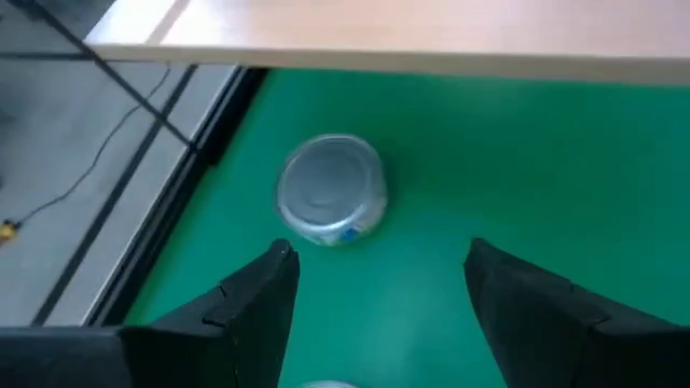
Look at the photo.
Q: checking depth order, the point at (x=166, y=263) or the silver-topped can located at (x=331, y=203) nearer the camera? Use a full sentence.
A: Depth-wise, of the point at (x=166, y=263) and the silver-topped can located at (x=331, y=203), the nearer is the silver-topped can located at (x=331, y=203).
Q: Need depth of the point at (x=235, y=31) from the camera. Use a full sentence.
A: The point at (x=235, y=31) appears at a camera distance of 18.5 cm.
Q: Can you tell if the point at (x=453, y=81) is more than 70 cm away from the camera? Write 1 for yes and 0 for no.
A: 0
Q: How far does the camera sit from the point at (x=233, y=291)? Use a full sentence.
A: From the viewpoint of this photo, the point at (x=233, y=291) is 7.1 cm away.
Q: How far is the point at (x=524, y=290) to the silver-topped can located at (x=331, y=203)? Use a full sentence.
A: In the real scene, the point at (x=524, y=290) and the silver-topped can located at (x=331, y=203) are separated by 19.2 cm, point to point.
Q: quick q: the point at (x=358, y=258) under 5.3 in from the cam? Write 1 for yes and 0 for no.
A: 0
